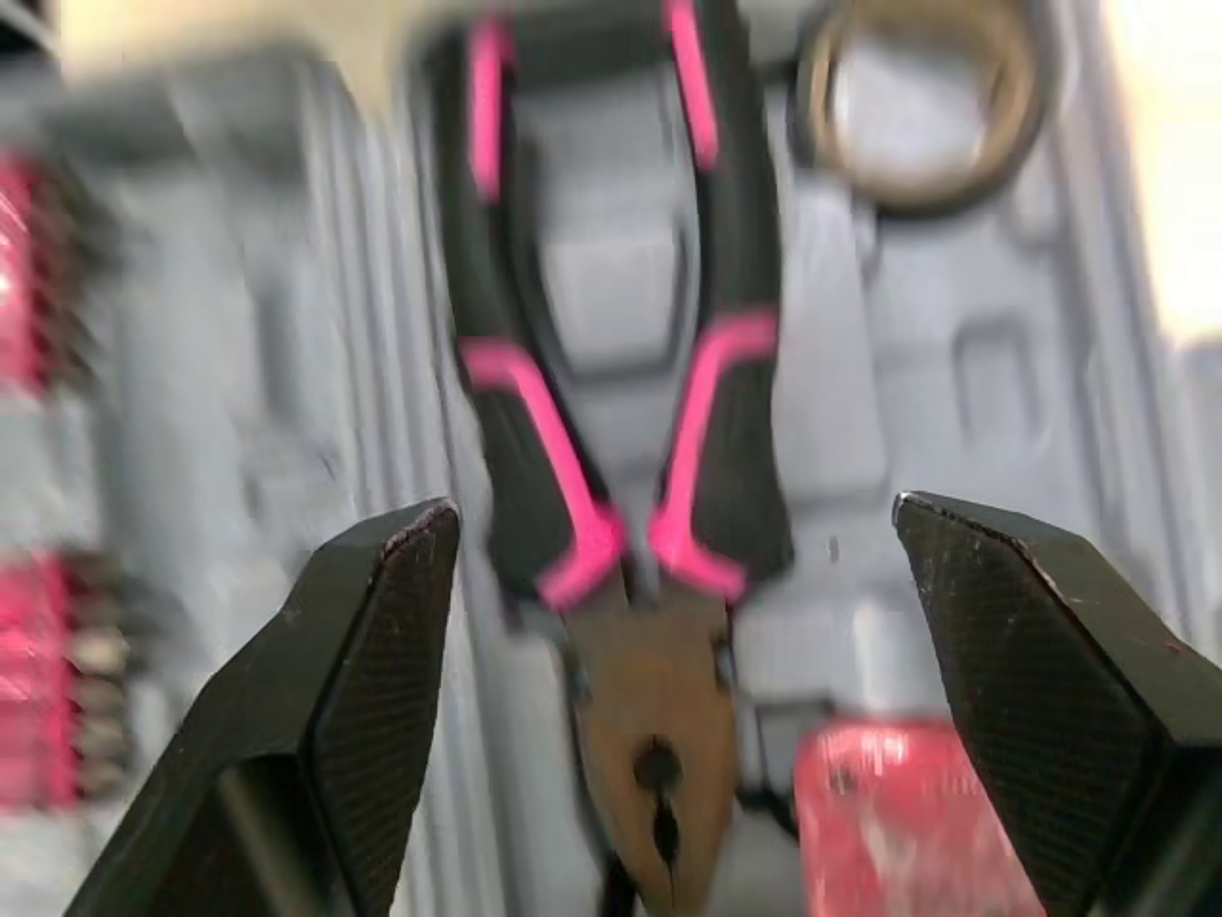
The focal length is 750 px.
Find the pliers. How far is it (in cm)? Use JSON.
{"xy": [652, 673], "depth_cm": 12.4}
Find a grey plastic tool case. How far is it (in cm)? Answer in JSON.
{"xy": [978, 354], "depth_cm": 12.7}
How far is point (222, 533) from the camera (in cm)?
14.3
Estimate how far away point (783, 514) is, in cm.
12.2
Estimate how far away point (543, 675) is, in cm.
13.1
